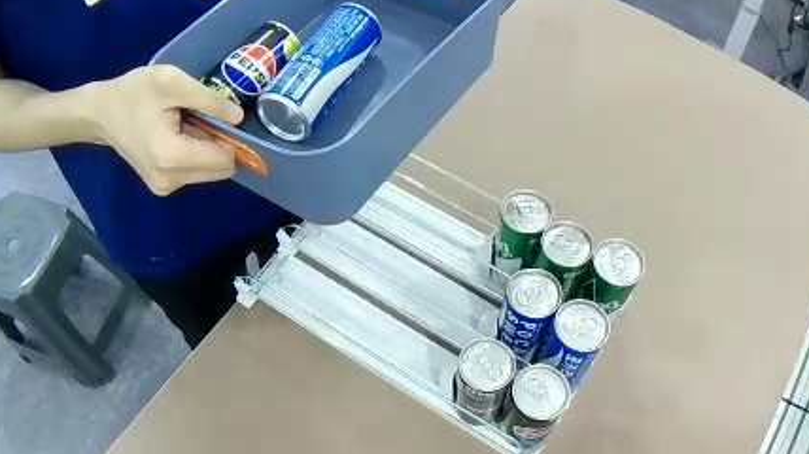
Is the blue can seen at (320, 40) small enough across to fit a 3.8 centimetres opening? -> nope
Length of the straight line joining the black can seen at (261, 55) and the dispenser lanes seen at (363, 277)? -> approx. 31.4 centimetres
